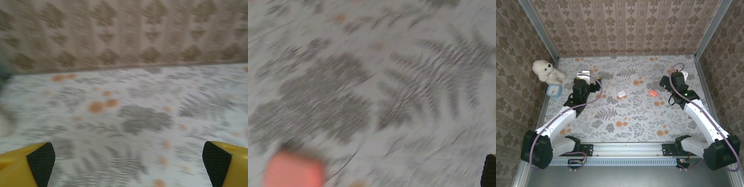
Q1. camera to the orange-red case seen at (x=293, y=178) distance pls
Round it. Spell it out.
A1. twenty-seven centimetres

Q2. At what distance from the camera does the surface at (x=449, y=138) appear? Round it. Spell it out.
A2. twenty-nine centimetres

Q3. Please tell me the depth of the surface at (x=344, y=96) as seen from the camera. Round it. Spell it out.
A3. thirty-two centimetres

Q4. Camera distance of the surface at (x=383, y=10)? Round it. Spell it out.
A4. thirty-five centimetres

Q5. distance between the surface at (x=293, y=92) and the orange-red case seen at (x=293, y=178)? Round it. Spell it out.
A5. ten centimetres

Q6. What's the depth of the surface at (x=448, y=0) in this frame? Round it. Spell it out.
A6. thirty-four centimetres

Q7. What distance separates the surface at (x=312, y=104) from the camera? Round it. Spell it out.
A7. thirty-two centimetres

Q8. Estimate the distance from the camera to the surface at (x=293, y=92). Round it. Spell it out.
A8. thirty-three centimetres

